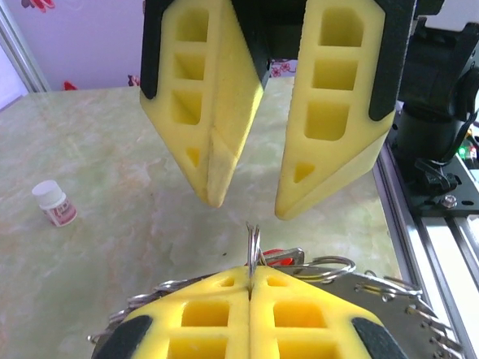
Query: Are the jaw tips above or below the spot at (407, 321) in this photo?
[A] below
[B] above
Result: [B] above
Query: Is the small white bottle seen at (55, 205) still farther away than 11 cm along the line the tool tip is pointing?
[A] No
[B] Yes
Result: [B] Yes
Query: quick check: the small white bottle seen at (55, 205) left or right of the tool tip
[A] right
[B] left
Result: [B] left
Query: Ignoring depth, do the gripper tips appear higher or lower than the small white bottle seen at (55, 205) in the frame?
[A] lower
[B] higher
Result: [A] lower
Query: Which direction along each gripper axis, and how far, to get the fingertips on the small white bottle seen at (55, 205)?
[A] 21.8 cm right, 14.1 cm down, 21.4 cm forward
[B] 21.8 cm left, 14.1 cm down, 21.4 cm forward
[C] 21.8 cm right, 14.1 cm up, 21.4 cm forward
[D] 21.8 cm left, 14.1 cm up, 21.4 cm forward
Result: [B] 21.8 cm left, 14.1 cm down, 21.4 cm forward
